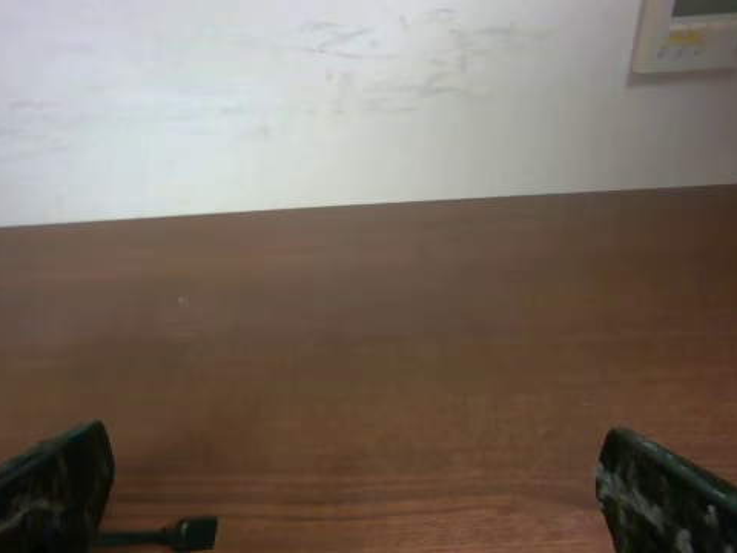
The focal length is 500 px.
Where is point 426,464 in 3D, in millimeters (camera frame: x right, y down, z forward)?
(34, 110, 293)

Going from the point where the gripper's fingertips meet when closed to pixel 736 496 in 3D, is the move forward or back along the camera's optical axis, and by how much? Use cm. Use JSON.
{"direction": "back", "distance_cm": 2.8}

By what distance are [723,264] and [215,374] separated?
465 mm

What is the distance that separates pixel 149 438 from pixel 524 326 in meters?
0.286

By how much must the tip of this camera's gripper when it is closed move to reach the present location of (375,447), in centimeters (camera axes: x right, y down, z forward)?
(0.6, 7.0, 21.0)

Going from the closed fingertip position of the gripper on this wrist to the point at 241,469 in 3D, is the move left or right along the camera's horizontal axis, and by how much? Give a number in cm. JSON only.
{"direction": "left", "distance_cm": 7.4}

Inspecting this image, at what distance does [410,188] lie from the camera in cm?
61.7

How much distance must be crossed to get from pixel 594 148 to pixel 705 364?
32.7 cm

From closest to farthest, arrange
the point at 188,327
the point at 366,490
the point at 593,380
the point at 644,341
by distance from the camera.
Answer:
the point at 366,490 < the point at 593,380 < the point at 644,341 < the point at 188,327

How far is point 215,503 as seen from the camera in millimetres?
277

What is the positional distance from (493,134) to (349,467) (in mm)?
434

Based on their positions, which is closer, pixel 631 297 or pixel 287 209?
pixel 631 297

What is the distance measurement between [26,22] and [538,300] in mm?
583

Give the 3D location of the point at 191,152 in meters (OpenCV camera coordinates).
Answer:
(-0.210, -0.146, 0.583)

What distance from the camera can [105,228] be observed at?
0.613 m

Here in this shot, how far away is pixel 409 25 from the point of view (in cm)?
52.2

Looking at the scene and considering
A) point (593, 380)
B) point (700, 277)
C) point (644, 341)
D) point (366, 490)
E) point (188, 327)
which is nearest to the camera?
point (366, 490)

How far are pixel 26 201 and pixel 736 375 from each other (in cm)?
74.2

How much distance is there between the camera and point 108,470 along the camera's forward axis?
9.3cm

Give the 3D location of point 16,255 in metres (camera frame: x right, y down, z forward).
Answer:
(-0.404, -0.024, 0.558)

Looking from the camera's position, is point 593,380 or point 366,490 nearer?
point 366,490

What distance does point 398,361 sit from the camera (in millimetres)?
373

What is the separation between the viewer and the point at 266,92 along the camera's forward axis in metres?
0.552

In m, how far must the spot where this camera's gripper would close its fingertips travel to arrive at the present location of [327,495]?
0.204

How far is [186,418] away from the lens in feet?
1.089

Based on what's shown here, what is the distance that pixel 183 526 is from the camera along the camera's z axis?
10.44 inches

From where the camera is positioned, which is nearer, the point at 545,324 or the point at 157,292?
the point at 545,324
